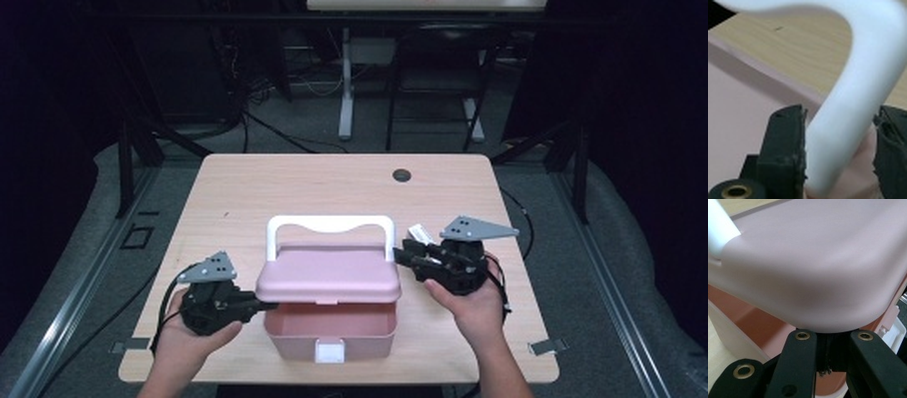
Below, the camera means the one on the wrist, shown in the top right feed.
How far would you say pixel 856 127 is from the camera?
0.11 meters

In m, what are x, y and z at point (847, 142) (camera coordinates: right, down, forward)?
(0.013, 0.014, 0.113)

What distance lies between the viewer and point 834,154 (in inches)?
4.40

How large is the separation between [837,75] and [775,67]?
0.303 feet

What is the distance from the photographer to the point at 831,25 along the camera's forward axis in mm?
566

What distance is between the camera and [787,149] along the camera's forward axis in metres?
0.08

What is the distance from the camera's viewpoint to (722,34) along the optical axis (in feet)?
1.98

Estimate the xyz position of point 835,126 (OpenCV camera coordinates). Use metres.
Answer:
(0.009, 0.008, 0.114)

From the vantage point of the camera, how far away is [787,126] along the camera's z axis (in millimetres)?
91

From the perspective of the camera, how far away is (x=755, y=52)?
1.790ft

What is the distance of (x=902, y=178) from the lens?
3.12 inches

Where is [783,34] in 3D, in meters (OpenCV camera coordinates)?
(-0.036, -0.101, 0.570)

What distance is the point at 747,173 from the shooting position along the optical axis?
8.4 centimetres
